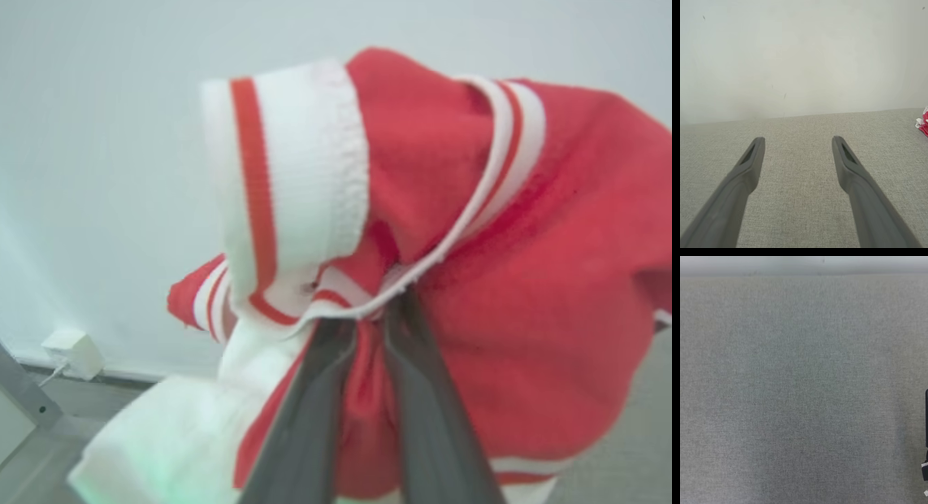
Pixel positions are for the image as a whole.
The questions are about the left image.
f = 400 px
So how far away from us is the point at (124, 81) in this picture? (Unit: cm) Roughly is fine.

Around 49 cm.

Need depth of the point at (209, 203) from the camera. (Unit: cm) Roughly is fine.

Around 53 cm.

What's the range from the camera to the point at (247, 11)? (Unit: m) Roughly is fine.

Around 0.41 m.

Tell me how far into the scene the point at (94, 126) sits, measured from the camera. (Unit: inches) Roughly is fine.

Around 21 in.

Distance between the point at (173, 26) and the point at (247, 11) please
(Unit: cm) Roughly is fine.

Around 9 cm.

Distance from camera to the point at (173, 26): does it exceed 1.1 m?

No.

